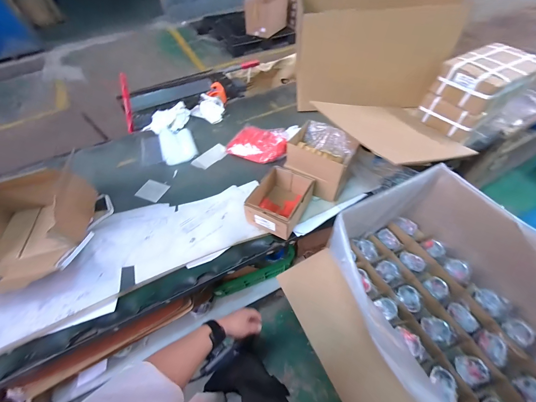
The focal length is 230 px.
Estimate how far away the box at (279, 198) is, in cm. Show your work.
Edge pixels: (292, 171), (261, 230)
True size ≈ 21.4 cm
Apparent size = √((292 − 261)² + (230 − 171)²) = 67 px
Distance = focal length × true size / apparent size = 230 × 21.4 / 67 = 73.5 cm
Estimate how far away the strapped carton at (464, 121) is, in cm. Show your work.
Edge pixels: (418, 107), (490, 121)
True size ≈ 31.2 cm
Apparent size = √((490 − 418)² + (121 − 107)²) = 73 px
Distance = focal length × true size / apparent size = 230 × 31.2 / 73 = 98.3 cm
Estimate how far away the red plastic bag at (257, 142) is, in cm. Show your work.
Edge pixels: (226, 145), (286, 152)
True size ≈ 24.3 cm
Apparent size = √((286 − 226)² + (152 − 145)²) = 60 px
Distance = focal length × true size / apparent size = 230 × 24.3 / 60 = 93.2 cm
